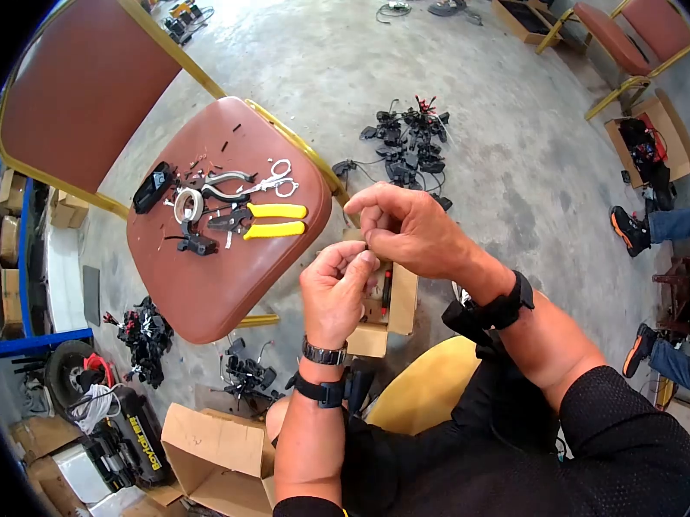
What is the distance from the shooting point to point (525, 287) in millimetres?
236

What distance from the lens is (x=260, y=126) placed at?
1.286ft

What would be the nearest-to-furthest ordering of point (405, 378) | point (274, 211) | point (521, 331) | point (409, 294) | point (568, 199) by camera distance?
point (521, 331)
point (274, 211)
point (405, 378)
point (409, 294)
point (568, 199)

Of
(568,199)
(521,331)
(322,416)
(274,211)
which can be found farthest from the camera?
(568,199)

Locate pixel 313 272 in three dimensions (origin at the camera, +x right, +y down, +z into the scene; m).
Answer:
(-0.034, 0.015, 0.284)

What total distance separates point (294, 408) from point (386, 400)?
31.4 centimetres

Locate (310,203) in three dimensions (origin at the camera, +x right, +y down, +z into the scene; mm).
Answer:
(-49, -78, 369)

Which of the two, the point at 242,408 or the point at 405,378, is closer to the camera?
the point at 405,378

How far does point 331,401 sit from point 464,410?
28.9 centimetres

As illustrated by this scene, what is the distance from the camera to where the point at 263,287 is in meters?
0.391

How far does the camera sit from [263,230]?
361mm

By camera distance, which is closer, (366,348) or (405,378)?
(405,378)

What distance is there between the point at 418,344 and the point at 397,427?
0.327 metres

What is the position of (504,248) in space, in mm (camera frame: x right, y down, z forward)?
(516, -36, 748)

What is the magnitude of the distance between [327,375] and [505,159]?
89.1 cm

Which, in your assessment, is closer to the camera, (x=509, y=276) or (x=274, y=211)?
(x=509, y=276)

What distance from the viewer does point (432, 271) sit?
0.247 metres

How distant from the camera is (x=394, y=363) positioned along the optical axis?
0.766 metres

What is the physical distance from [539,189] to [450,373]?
722 mm

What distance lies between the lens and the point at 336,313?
275mm

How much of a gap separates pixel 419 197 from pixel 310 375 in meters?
0.227

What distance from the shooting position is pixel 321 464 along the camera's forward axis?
0.257 meters

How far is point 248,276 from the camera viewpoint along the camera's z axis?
375 millimetres
